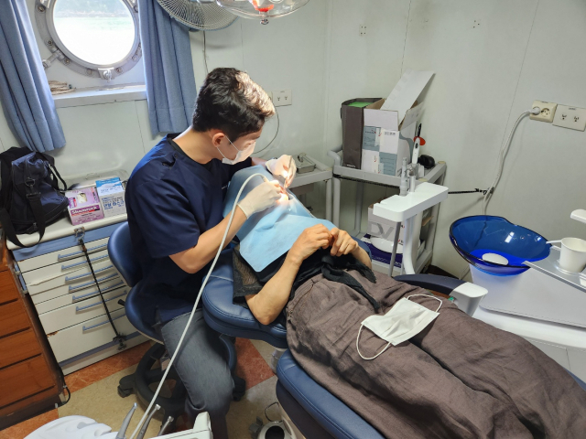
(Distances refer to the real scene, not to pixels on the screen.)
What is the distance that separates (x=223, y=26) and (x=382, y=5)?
3.02ft

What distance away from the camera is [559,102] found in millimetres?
1653

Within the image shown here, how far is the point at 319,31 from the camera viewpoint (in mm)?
2381

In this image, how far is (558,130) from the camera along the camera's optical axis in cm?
169

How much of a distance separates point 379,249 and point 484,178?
670 millimetres

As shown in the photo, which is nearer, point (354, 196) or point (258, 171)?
point (258, 171)

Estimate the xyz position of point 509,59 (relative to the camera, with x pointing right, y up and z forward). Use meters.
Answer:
(1.01, 0.74, 1.76)

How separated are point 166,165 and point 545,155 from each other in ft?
5.50

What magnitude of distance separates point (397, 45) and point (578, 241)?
155 cm

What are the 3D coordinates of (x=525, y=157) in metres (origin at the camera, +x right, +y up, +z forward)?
(1.12, 0.30, 1.83)

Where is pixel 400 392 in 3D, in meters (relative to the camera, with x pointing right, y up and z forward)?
(0.22, -0.36, 0.79)

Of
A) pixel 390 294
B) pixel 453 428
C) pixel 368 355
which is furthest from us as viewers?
pixel 390 294

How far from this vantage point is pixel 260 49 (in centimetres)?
219

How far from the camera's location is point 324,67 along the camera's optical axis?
2504 mm

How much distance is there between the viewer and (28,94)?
1546 mm

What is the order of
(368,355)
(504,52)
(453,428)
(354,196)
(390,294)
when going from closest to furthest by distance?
(453,428)
(368,355)
(390,294)
(504,52)
(354,196)

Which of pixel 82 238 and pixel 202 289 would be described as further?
pixel 82 238

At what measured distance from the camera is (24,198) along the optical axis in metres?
1.48

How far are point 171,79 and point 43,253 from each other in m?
0.98

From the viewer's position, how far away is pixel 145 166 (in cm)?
112

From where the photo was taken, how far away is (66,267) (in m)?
1.58

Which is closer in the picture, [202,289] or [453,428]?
[453,428]

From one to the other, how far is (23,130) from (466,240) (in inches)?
71.2
